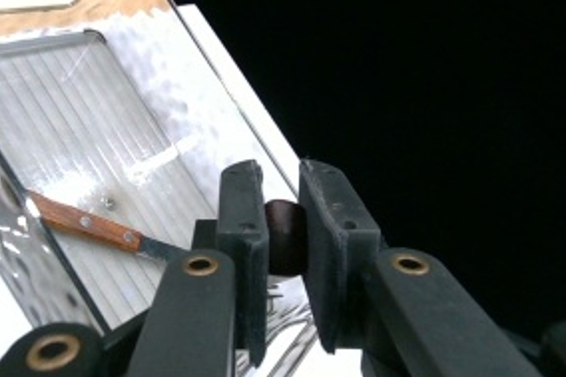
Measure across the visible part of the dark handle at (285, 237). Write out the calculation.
Actual size ≈ 1.7 cm
Edges: (285, 200), (285, 276)
Size in pixels = 276 - 200 = 76 px
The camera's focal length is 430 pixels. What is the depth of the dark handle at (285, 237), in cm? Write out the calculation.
Distance from the camera = focal length · actual size / size in pixels = 430 · 1.7 / 76 = 9.6 cm
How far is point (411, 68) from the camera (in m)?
0.878
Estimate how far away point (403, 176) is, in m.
0.964
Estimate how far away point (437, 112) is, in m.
0.884
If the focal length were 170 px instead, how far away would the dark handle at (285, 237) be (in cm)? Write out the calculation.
Distance from the camera = focal length · actual size / size in pixels = 170 · 1.7 / 76 = 3.8 cm
